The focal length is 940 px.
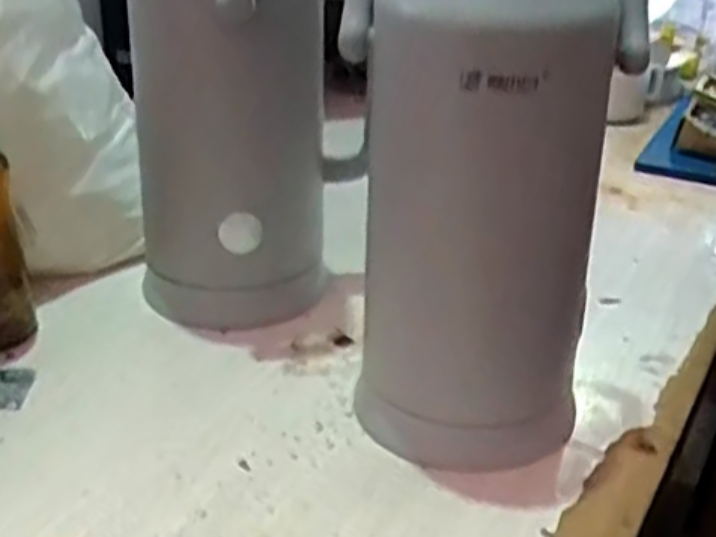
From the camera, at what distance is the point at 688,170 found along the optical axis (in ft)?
3.912

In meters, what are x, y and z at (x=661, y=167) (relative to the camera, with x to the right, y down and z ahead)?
(0.386, -0.128, 1.180)

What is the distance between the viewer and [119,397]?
0.749 meters

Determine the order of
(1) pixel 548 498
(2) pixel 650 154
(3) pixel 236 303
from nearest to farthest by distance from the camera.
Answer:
(1) pixel 548 498
(3) pixel 236 303
(2) pixel 650 154

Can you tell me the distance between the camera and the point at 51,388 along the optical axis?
2.474 ft

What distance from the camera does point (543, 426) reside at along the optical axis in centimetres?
69.6

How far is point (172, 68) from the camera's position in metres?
0.750

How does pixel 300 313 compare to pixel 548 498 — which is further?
pixel 300 313

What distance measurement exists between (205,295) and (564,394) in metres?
0.324

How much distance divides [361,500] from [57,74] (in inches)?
18.47

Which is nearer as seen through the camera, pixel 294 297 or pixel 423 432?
pixel 423 432

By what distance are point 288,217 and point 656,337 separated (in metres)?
0.351

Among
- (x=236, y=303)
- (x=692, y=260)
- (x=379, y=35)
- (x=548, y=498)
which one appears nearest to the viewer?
(x=379, y=35)

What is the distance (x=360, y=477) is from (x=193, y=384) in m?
0.176

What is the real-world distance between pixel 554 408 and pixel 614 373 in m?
0.114

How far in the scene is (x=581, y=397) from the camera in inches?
29.28

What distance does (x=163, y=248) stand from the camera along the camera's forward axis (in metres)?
0.841

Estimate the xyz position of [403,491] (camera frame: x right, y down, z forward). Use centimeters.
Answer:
(3.2, 15.5, 65.7)

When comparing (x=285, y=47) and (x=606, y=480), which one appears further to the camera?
(x=285, y=47)

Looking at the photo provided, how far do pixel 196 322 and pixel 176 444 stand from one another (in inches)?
6.36

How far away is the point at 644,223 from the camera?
41.00 inches

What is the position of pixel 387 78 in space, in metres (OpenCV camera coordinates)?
(0.019, -0.120, 0.594)

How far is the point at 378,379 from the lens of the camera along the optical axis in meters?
0.700
